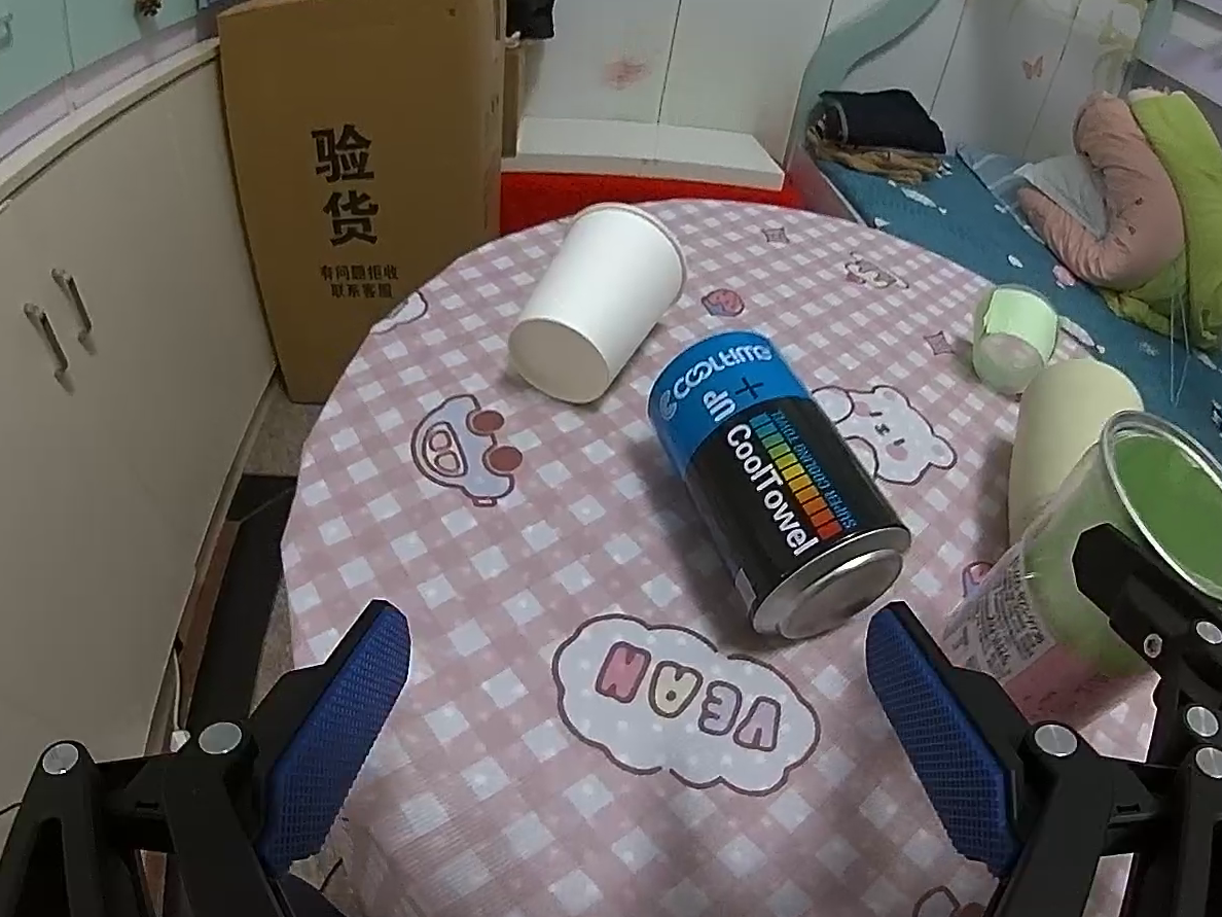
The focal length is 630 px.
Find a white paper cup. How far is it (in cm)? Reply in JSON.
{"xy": [616, 271], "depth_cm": 29.2}
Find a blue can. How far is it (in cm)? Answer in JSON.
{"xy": [799, 521], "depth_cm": 19.5}
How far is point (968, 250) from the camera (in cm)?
117.7
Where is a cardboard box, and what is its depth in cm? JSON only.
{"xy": [365, 94], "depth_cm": 78.5}
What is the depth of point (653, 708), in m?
0.20
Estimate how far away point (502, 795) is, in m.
0.17
